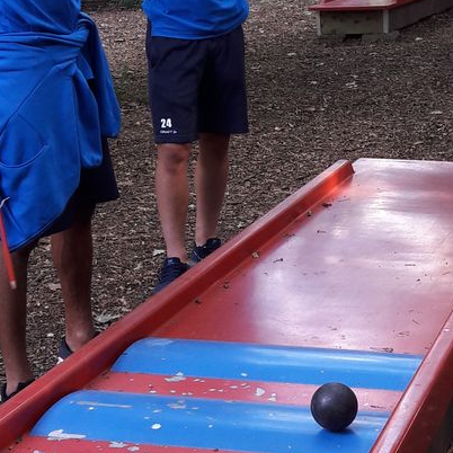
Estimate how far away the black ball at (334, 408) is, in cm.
292.6
